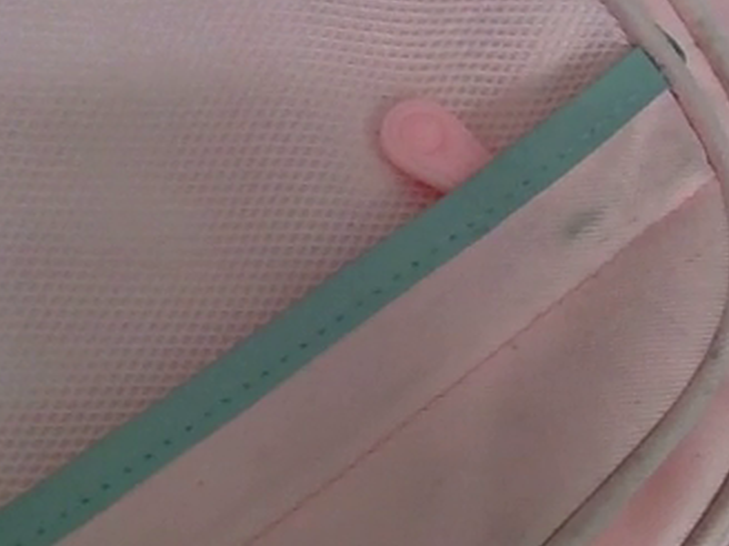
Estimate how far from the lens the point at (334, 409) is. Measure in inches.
5.8
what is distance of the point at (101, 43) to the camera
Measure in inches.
6.3
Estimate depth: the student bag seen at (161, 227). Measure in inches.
6.1
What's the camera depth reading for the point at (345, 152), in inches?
6.3
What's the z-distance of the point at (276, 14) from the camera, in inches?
6.5
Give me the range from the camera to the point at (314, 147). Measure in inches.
6.3
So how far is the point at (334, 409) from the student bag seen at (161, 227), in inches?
1.7
